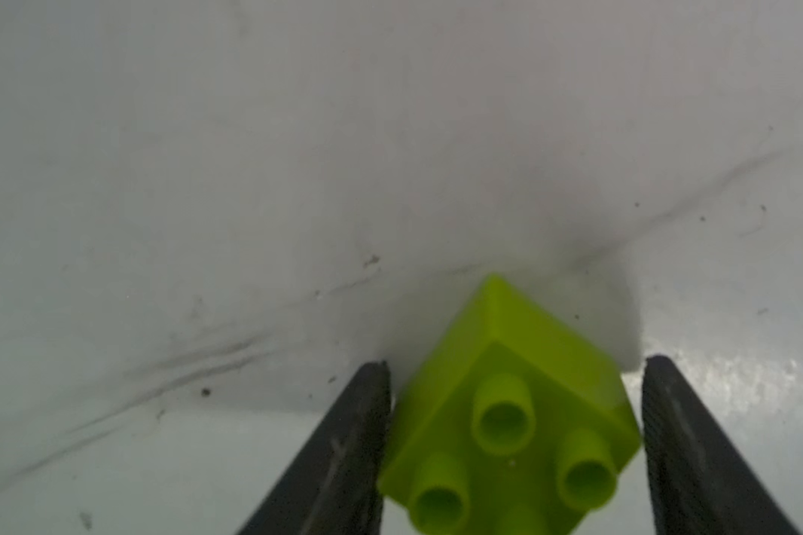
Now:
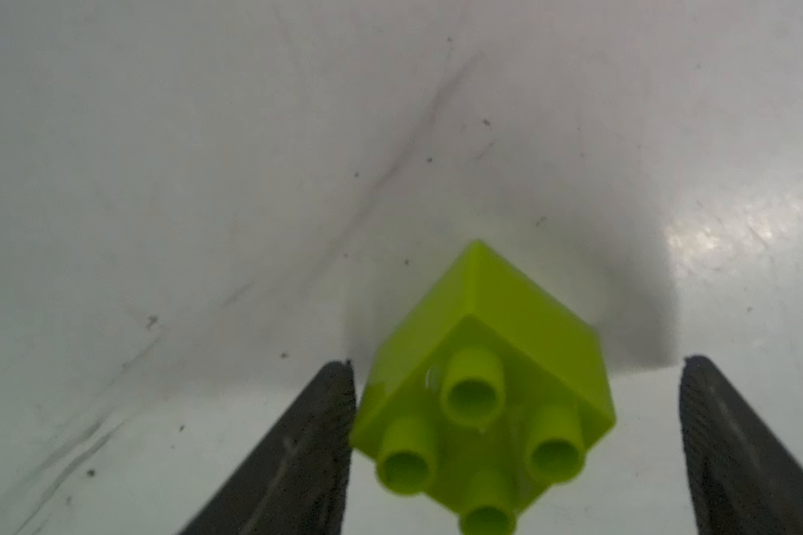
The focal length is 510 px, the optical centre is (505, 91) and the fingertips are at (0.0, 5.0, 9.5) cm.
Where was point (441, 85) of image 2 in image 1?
[745, 161]
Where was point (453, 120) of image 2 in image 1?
[738, 194]
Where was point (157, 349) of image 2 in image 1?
[359, 288]
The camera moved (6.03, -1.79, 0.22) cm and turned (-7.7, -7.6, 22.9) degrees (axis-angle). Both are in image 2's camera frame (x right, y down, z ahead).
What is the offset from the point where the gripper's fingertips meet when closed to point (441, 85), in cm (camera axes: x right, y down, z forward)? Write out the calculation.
In image 1: (745, 161)
Lens distortion: small
Without the rotation = (745, 161) rotated by (7.7, 7.6, -22.9) degrees = (828, -24)
Disparity in x = 828 - 441 = 387 px
Pixels from centre = 828 - 505 = 323 px
Depth = (focal length * move right - pixels from centre * move ahead) / disparity = (510 * 6.03 - 323 * 0.22) / 387 = (3075.3 - 71.06) / 387 = 3004.24 / 387 = 7.8 cm
Right of the camera = (x - centre x) * depth / focal length = (441 - 505) * 7.8 / 510 = -1.0 cm
Down from the camera = (y - centre y) * depth / focal length = (85 - 91) * 7.8 / 510 = -0.1 cm
Offset = (right, down, depth) - fingertips = (-1.0, -0.1, 7.8) - (0.0, 5.0, 9.5) = (-1.0, -5.1, -1.7) cm
Between the fingers? no
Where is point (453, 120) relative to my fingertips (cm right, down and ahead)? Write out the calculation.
In image 1: (738, 194)
Lens distortion: small
Without the rotation = (738, 194) rotated by (7.7, 7.6, -22.9) degrees = (832, 12)
Disparity in x = 832 - 453 = 379 px
Pixels from centre = 832 - 505 = 327 px
Depth = (focal length * move right - pixels from centre * move ahead) / disparity = (510 * 6.03 - 327 * 0.22) / 379 = (3075.3 - 71.94) / 379 = 3003.36 / 379 = 7.9 cm
Right of the camera = (x - centre x) * depth / focal length = (453 - 505) * 7.9 / 510 = -0.8 cm
Down from the camera = (y - centre y) * depth / focal length = (120 - 91) * 7.9 / 510 = 0.4 cm
Offset = (right, down, depth) - fingertips = (-0.8, 0.4, 7.9) - (0.0, 5.0, 9.5) = (-0.8, -4.6, -1.6) cm
Between the fingers? no
